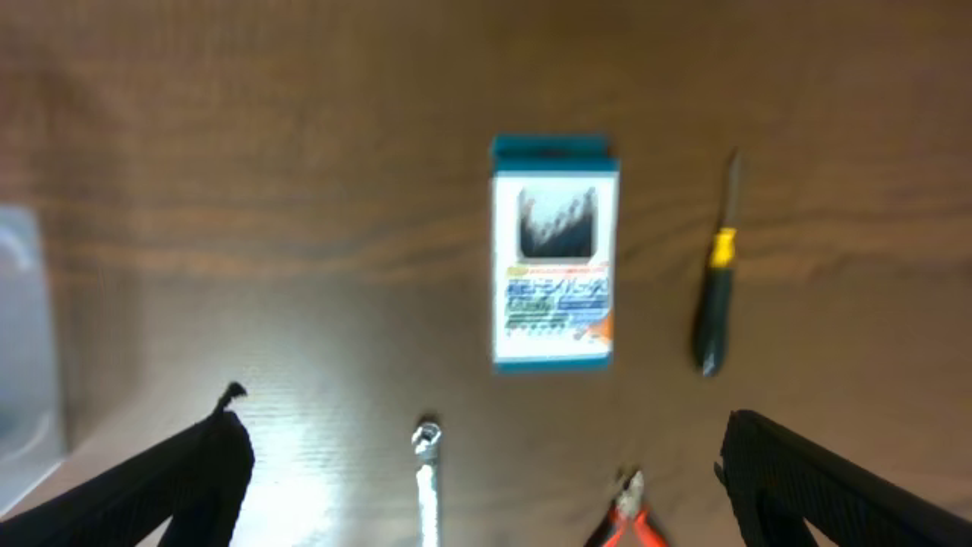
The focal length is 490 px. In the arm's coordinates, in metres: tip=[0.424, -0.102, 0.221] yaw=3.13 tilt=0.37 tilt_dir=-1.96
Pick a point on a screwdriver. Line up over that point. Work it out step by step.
Screwdriver: at (717, 286)
Going straight down, the gripper lands at: (431, 295)
Gap right in the picture ≈ 0.191 m
Gap up in the picture ≈ 0.007 m
Picture right, in the arm's axes = (cos(yaw), sin(yaw)) = (cos(3.13), sin(3.13)) = (-1.000, 0.012)
Picture up, in the arm's axes = (-sin(yaw), cos(yaw)) = (-0.012, -1.000)
Move = gap right × picture right + gap up × picture up = 0.191 × (-1.000, 0.012) + 0.007 × (-0.012, -1.000) = (-0.191, -0.005) m
New position = tip + move = (0.424, -0.102) + (-0.191, -0.005) = (0.233, -0.107) m
Length of the move = √((-0.191)² + (-0.005)²) = 0.191 m
Lined up to begin with (within 0.02 m)? 0.191 ≥ 0.02, so no
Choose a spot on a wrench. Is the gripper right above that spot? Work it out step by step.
Wrench: at (427, 435)
Going straight down, the gripper lands at: (431, 295)
Gap right in the picture ≈ -0.003 m
Gap up in the picture ≈ -0.095 m
Picture right, in the arm's axes = (cos(yaw), sin(yaw)) = (cos(3.13), sin(3.13)) = (-1.000, 0.012)
Picture up, in the arm's axes = (-sin(yaw), cos(yaw)) = (-0.012, -1.000)
Move = gap right × picture right + gap up × picture up = -0.003 × (-1.000, 0.012) + (-0.095) × (-0.012, -1.000) = (0.004, 0.095) m
New position = tip + move = (0.424, -0.102) + (0.004, 0.095) = (0.428, -0.007) m
Length of the move = √(0.004² + 0.095²) = 0.095 m
Lined up (within 0.02 m)? 0.095 ≥ 0.02, so no
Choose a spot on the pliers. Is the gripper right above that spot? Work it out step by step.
Pliers: at (626, 515)
Going straight down, the gripper lands at: (431, 295)
Gap right in the picture ≈ 0.139 m
Gap up in the picture ≈ -0.159 m
Picture right, in the arm's axes = (cos(yaw), sin(yaw)) = (cos(3.13), sin(3.13)) = (-1.000, 0.012)
Picture up, in the arm's axes = (-sin(yaw), cos(yaw)) = (-0.012, -1.000)
Move = gap right × picture right + gap up × picture up = 0.139 × (-1.000, 0.012) + (-0.159) × (-0.012, -1.000) = (-0.137, 0.161) m
New position = tip + move = (0.424, -0.102) + (-0.137, 0.161) = (0.287, 0.059) m
Length of the move = √((-0.137)² + 0.161²) = 0.211 m
Lined up (within 0.02 m)? 0.211 ≥ 0.02, so no
